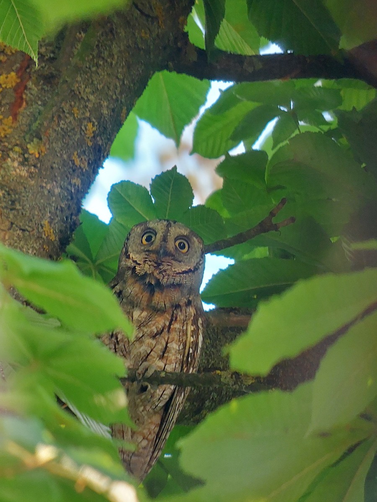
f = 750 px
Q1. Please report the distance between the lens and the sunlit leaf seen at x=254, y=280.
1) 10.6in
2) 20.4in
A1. 2

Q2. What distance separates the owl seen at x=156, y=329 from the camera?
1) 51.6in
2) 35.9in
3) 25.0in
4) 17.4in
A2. 3

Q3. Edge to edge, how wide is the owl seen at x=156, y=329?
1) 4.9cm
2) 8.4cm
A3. 2

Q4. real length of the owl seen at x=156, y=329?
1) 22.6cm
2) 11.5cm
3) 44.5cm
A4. 1

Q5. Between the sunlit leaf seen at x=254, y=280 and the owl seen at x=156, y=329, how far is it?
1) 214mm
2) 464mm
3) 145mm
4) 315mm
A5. 3

